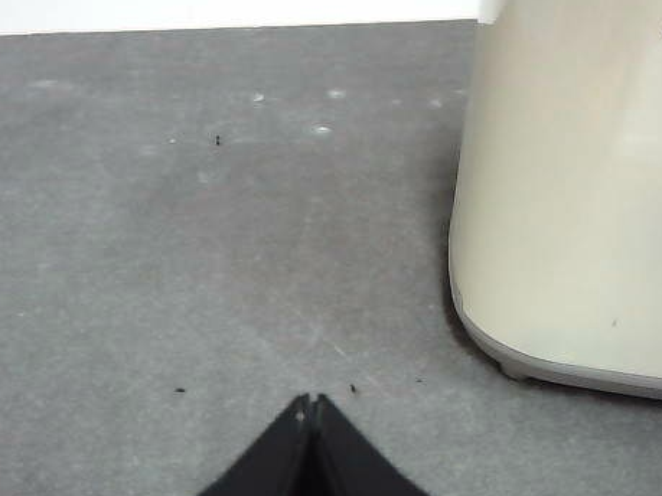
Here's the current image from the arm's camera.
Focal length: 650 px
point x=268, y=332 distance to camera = 29.8 cm
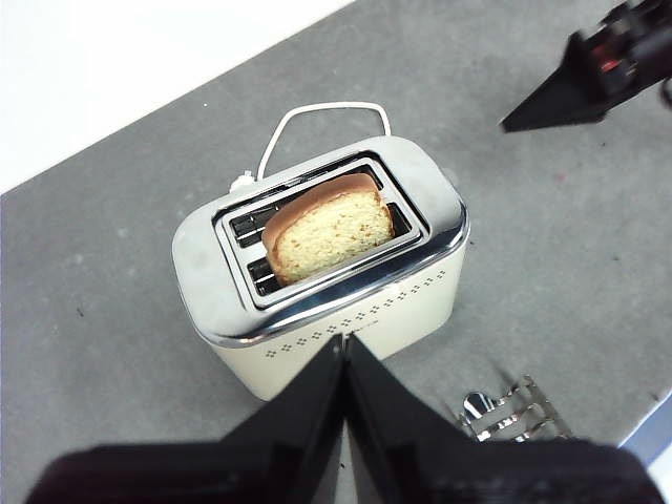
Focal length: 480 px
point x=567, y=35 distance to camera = 77.3 cm
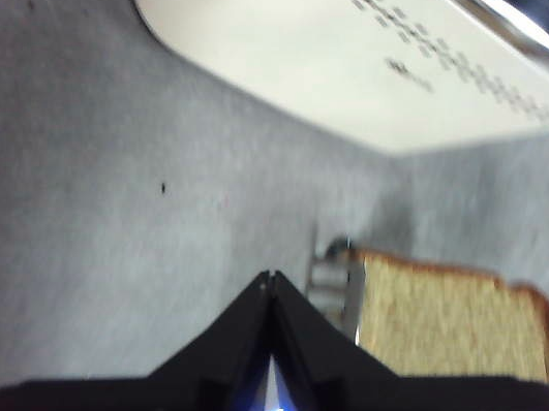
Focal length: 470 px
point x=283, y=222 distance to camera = 33.0 cm
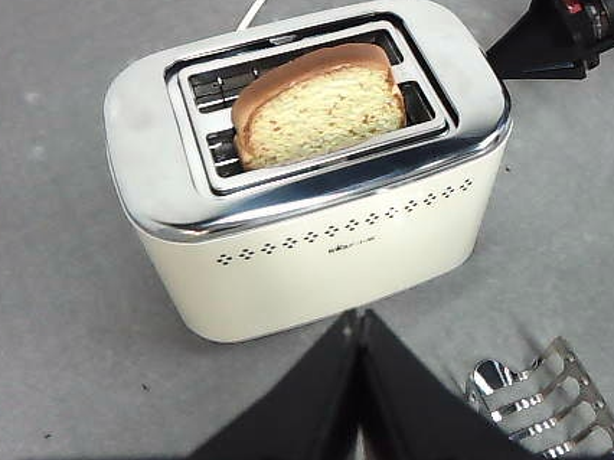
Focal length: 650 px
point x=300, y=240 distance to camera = 39.3 cm
